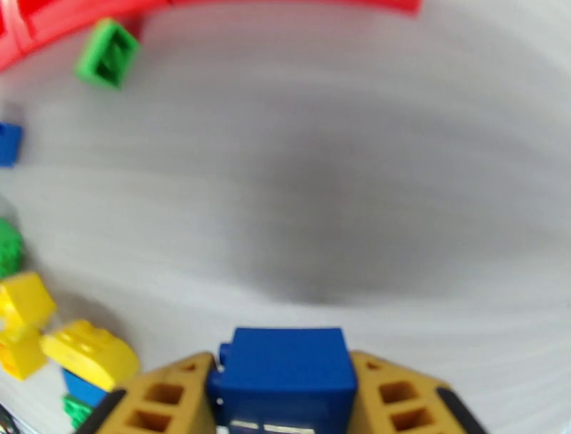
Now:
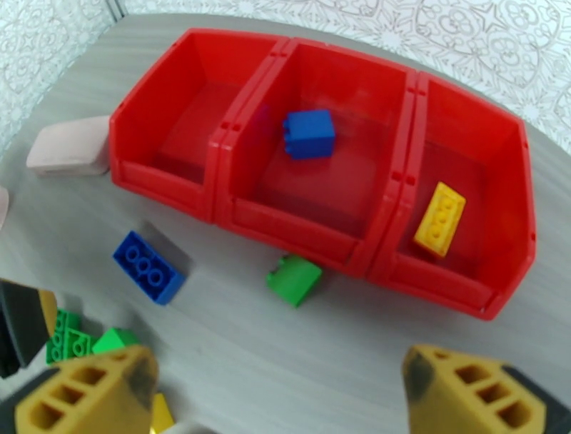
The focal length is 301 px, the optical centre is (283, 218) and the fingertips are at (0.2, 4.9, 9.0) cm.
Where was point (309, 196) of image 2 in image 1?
out of view
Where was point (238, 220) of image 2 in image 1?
[36, 34]
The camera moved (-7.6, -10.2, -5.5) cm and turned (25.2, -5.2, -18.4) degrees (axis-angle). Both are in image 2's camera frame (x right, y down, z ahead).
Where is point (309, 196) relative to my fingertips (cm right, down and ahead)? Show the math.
Same point in image 1: out of view, so can't triangulate
Estimated depth ≈ 26.1 cm
Right of the camera = (x - centre x) × depth / focal length = (309 - 283) × 26.1 / 301 = 2.3 cm
Down from the camera = (y - centre y) × depth / focal length = (196 - 218) × 26.1 / 301 = -1.9 cm
From the fingertips = (right, down, depth) - fingertips = (2.3, -1.9, 26.1) - (0.2, 4.9, 9.0) = (2.1, -6.8, 17.1) cm
Between the fingers? no
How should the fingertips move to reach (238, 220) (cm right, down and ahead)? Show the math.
Same point in image 1: (36, 34)
Lens distortion: too large to triangulate
Estimated depth ≈ 21.9 cm
Right of the camera = (x - centre x) × depth / focal length = (238 - 283) × 21.9 / 301 = -3.3 cm
Down from the camera = (y - centre y) × depth / focal length = (220 - 218) × 21.9 / 301 = 0.1 cm
From the fingertips = (right, down, depth) - fingertips = (-3.3, 0.1, 21.9) - (0.2, 4.9, 9.0) = (-3.5, -4.8, 12.9) cm
Between the fingers? no
